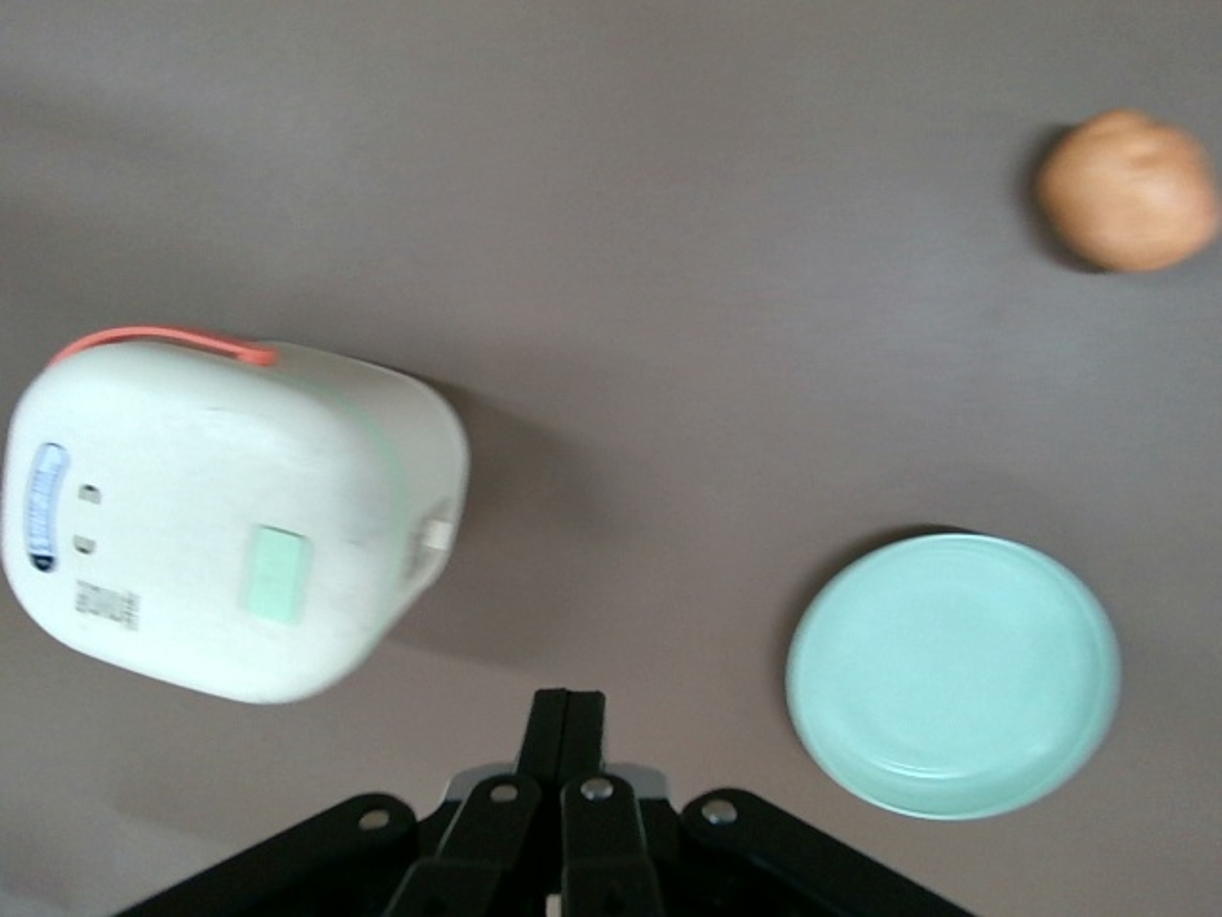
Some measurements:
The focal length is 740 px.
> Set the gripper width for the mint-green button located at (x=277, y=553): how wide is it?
Approx. 24 millimetres.
